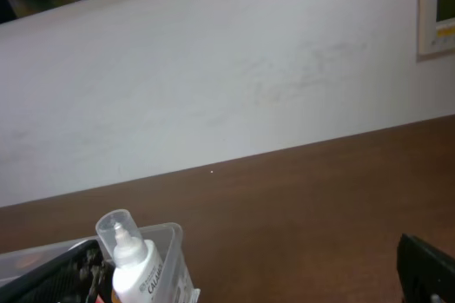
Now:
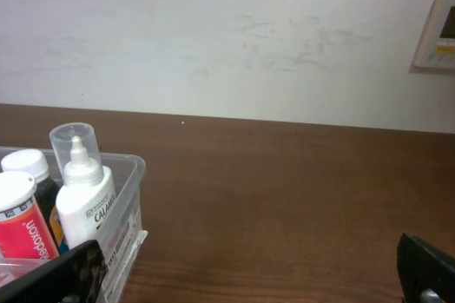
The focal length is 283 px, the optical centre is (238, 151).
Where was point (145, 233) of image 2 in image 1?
[197, 291]
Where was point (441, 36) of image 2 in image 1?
[438, 19]
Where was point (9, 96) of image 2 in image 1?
[59, 187]
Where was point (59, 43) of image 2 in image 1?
[90, 131]
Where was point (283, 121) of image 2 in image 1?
[305, 143]
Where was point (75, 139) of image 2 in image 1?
[116, 226]
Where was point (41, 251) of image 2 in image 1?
out of view
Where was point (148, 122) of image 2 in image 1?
[180, 180]
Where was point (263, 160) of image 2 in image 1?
[294, 189]
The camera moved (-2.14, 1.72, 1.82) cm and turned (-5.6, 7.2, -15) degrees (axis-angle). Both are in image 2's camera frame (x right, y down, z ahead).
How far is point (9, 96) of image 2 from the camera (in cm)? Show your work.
In image 1: (59, 187)
Lens distortion: small
Without the rotation = (59, 187) rotated by (5.6, -7.2, 15) degrees = (5, 105)
Shift in y = 105 - 96 = 9 px, too small to triangulate
Estimated depth ≈ 61.5 cm
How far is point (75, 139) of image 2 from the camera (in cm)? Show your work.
In image 1: (116, 226)
Lens distortion: small
Without the rotation = (116, 226) rotated by (5.6, -7.2, 15) degrees = (61, 161)
Shift in y = 161 - 139 = 22 px
Pixels from centre = 161 - 151 = 10 px
Depth = (focal length · move down - pixels from centre · move ahead) / shift = (283 · 1.72 - 10 · 1.82) / 22 = (486.76 - 18.2) / 22 = 468.56 / 22 = 21.3 cm
